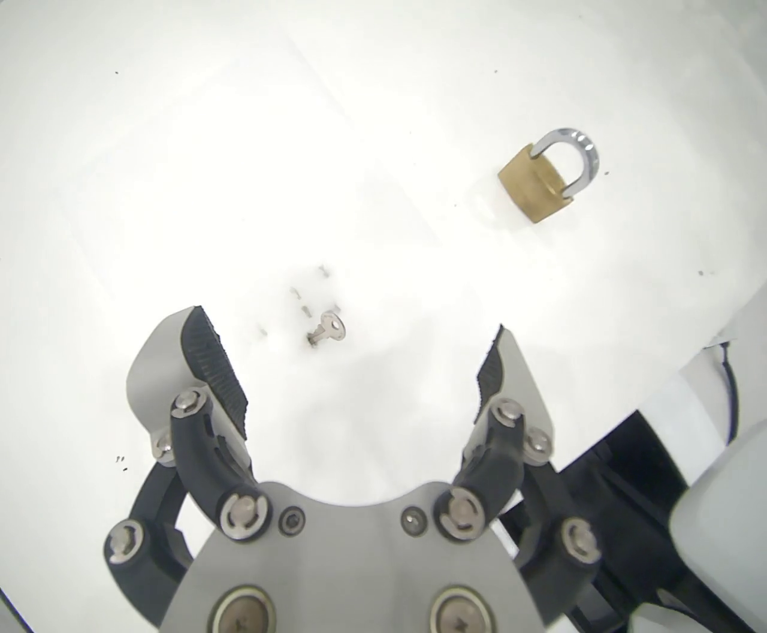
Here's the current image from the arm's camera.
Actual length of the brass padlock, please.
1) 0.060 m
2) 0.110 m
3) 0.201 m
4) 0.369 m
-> 1
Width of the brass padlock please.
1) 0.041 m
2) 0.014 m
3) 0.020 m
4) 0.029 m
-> 1
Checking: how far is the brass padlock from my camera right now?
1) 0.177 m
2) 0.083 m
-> 1
